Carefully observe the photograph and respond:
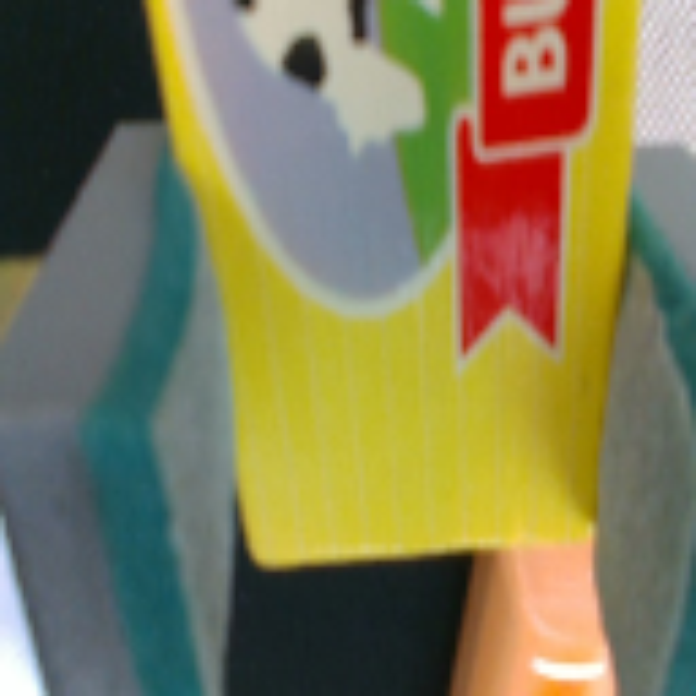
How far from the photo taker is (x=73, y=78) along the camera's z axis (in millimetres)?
149

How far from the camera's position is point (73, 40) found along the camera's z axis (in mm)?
147

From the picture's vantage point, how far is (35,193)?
0.16 m

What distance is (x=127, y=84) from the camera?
0.493 ft

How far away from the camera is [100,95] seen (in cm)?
15.0

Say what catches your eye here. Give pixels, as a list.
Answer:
- flat yellow box [410, 328]
